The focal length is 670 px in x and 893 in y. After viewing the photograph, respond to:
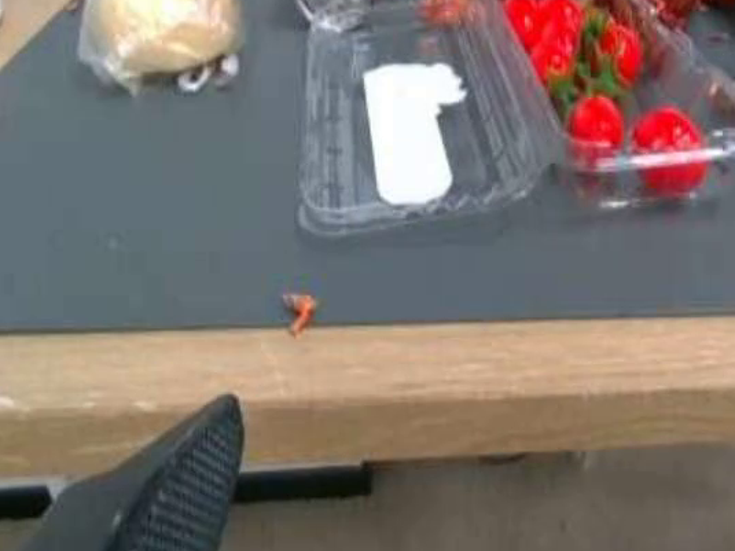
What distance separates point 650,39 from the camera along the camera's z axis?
37.8 centimetres

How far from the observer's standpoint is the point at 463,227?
28.9cm

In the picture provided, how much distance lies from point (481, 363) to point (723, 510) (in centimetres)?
110.6

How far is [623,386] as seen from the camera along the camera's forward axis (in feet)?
0.718

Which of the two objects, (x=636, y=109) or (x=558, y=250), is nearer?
(x=558, y=250)

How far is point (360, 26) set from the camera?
44.2 centimetres

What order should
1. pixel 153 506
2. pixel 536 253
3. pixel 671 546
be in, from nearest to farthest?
1. pixel 153 506
2. pixel 536 253
3. pixel 671 546

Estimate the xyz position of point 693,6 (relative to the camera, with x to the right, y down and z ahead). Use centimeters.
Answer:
(24.1, -15.0, 47.5)

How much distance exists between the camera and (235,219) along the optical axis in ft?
0.986

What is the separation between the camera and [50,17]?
1.596 feet

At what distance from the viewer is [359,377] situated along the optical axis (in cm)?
22.9

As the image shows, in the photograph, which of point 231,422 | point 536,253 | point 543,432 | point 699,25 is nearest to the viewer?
point 231,422

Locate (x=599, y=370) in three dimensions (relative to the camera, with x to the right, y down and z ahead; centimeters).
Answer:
(8.2, 2.5, 22.5)

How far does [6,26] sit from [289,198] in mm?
272

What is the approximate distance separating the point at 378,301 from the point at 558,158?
9.0 centimetres

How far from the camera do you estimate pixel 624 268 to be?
0.264 m

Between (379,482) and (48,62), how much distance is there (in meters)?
0.899

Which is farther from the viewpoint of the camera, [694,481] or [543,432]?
[694,481]

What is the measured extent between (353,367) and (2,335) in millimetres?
127

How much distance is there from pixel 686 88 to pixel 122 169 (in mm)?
282

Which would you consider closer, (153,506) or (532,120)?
(153,506)

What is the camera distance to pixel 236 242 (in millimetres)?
287

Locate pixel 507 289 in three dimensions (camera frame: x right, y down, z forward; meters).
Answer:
(0.055, 0.004, 0.257)
